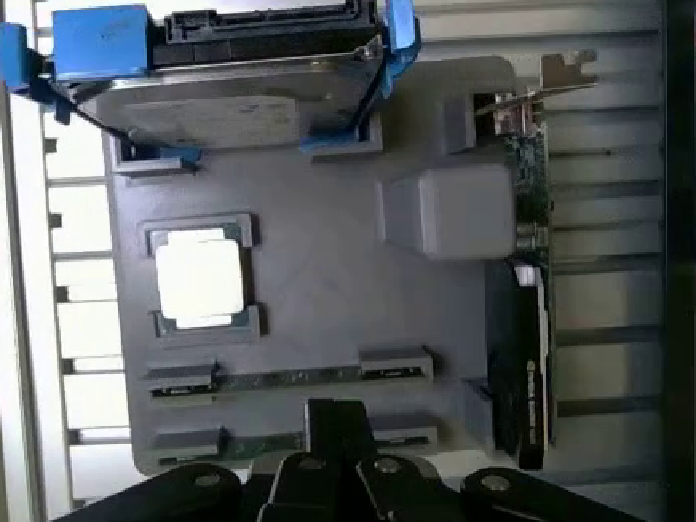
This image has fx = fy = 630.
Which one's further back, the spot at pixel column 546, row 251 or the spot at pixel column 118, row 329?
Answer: The spot at pixel column 118, row 329.
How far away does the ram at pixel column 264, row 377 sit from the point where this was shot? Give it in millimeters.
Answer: About 331 mm.
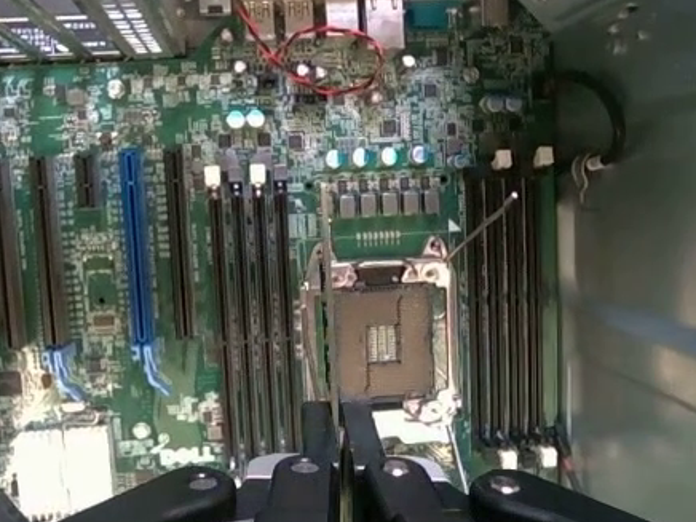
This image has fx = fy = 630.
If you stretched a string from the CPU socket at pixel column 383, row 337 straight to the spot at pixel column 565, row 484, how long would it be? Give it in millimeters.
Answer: About 120 mm.
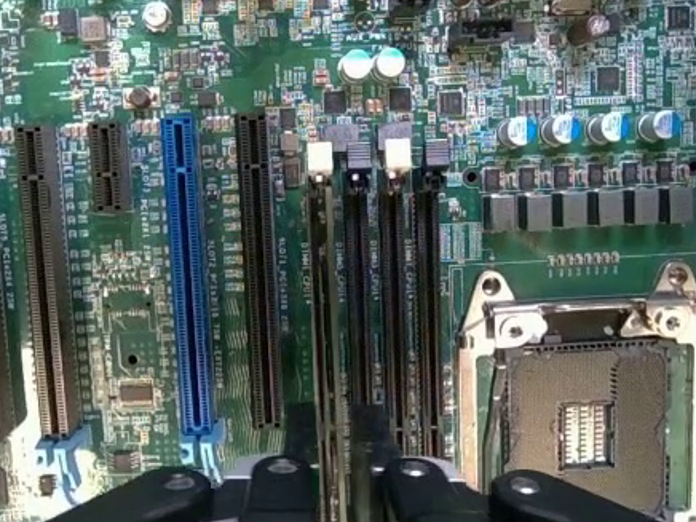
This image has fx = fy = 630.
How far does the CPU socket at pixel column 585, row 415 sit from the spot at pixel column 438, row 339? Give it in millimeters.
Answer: About 52 mm.
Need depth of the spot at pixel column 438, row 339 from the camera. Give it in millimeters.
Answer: About 189 mm.
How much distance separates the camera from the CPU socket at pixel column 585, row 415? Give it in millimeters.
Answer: About 198 mm.
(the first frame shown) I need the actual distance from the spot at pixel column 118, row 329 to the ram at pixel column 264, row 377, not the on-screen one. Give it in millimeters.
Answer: About 83 mm.
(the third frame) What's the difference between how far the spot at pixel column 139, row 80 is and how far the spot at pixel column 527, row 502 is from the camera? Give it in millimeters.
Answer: About 72 mm.
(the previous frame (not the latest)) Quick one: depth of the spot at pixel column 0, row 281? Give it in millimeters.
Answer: About 276 mm.
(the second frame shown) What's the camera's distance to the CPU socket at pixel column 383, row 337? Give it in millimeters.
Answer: About 317 mm.
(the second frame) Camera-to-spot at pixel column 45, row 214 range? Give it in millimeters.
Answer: About 277 mm.
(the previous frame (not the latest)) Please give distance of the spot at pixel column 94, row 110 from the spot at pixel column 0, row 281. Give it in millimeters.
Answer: About 91 mm.
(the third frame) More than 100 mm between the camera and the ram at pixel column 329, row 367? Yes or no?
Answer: Yes.
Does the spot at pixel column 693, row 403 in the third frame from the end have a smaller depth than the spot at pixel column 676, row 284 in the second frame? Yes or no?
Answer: No.
